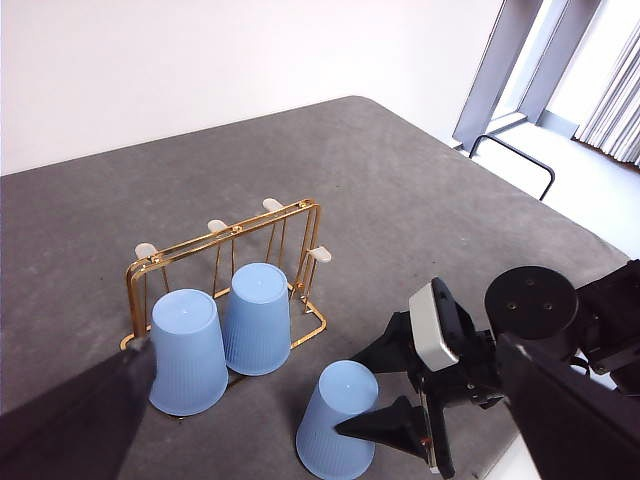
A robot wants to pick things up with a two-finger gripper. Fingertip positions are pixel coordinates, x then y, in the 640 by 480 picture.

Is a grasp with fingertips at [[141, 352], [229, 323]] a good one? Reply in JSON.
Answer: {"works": true}

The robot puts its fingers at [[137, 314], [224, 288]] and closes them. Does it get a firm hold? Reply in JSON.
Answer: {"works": false, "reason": "slips"}

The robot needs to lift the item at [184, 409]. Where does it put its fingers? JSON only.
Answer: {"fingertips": [[139, 343], [232, 335]]}

